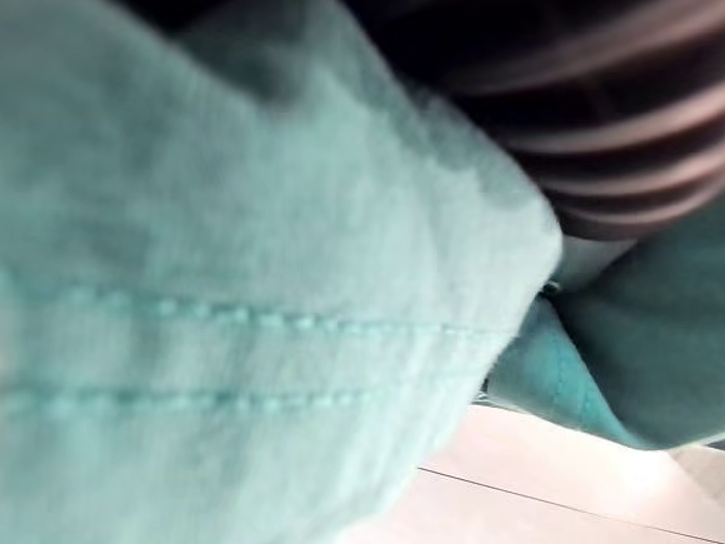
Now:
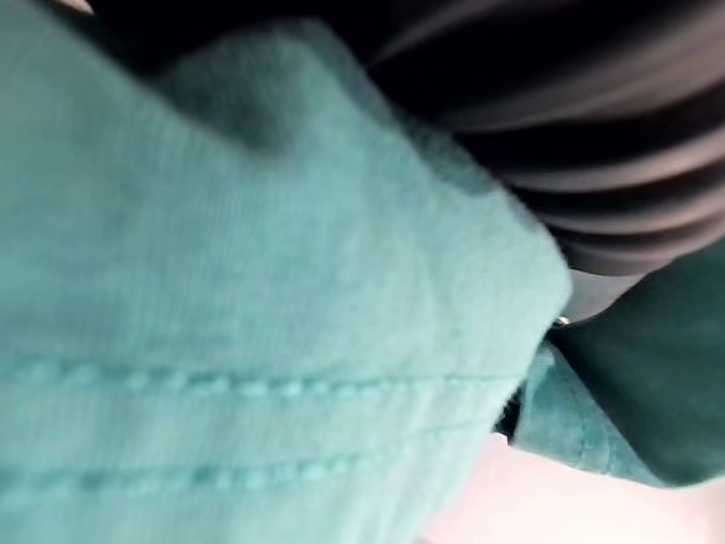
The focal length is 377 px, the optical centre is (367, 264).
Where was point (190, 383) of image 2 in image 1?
moved
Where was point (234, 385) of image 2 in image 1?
moved
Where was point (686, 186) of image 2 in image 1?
on the gripper
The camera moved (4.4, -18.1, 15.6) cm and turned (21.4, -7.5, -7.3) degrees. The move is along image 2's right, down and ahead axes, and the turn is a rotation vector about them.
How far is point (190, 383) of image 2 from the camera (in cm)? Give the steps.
Same point in image 1: it moved, so can't triangulate
Depth by eye ≈ 5.8 cm
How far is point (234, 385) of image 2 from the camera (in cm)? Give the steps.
Same point in image 1: it moved, so can't triangulate
Depth by eye ≈ 6.3 cm
